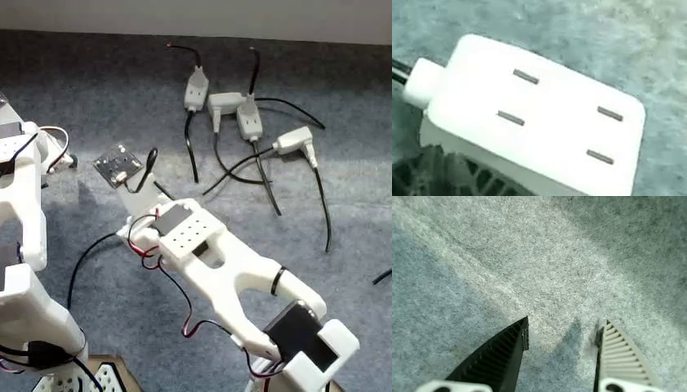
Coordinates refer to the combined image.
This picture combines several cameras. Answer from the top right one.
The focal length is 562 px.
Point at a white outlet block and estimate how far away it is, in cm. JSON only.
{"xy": [536, 135], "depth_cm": 12.6}
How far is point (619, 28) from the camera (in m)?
0.152
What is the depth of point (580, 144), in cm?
12.7
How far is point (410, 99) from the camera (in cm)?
13.8
